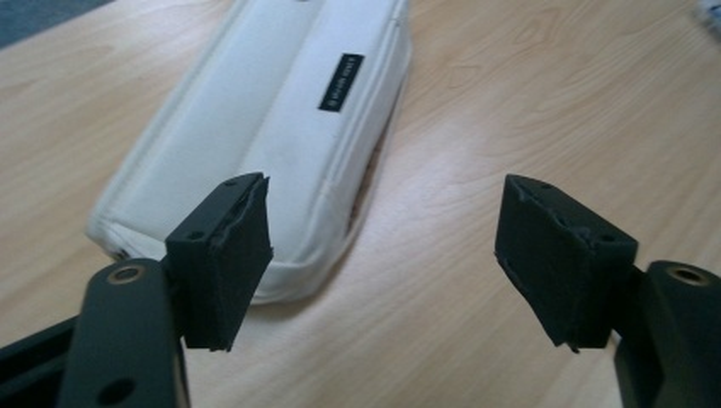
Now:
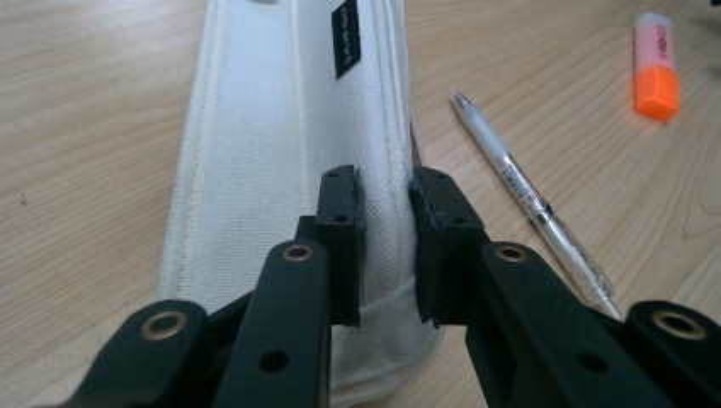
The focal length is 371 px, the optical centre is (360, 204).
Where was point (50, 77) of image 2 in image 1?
hidden
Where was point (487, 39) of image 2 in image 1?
[605, 171]
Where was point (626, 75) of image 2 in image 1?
out of view
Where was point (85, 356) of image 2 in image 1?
out of view
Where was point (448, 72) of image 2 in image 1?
hidden
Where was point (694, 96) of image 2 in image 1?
out of view
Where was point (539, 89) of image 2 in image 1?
[680, 242]
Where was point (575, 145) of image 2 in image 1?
out of view
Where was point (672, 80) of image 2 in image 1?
out of view
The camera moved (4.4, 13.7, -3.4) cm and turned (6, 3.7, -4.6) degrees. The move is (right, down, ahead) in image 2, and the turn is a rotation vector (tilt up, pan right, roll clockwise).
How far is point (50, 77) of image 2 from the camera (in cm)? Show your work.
Same point in image 1: hidden, so can't triangulate
Depth by eye ≈ 19.4 cm
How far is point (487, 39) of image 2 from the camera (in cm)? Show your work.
Same point in image 1: (605, 171)
Lens distortion: small
Without the rotation = (605, 171) rotated by (-6, -3.7, 4.6) degrees = (572, 228)
Parallax in y = 228 − 39 = 189 px
Pixels from centre = 228 − 204 = 24 px
Depth = (focal length × move down − pixels from centre × move ahead) / parallax = (371 × 13.7 − 24 × (-3.4)) / 189 = (5082.7 − (-81.6)) / 189 = 5164.3 / 189 = 27.3 cm
